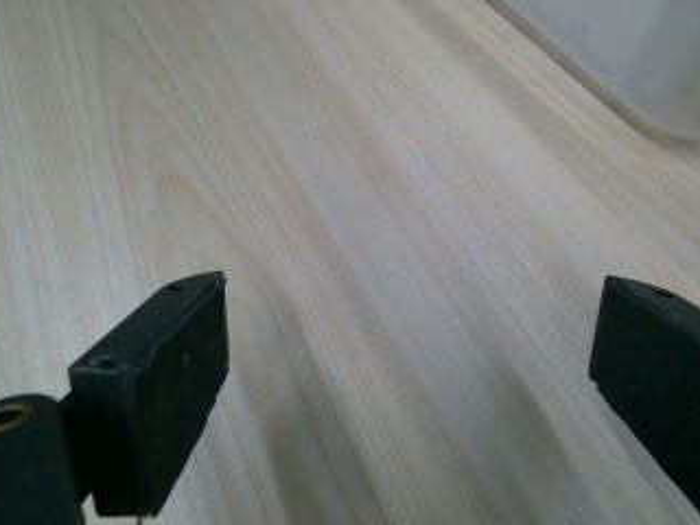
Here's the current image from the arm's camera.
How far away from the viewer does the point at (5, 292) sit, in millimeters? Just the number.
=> 136
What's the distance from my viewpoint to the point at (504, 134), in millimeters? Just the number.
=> 158
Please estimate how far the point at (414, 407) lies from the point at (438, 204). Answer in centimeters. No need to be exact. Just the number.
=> 6
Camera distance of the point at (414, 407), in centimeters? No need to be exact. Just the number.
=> 12
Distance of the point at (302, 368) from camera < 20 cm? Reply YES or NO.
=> YES.
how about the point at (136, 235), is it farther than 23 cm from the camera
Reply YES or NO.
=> NO.
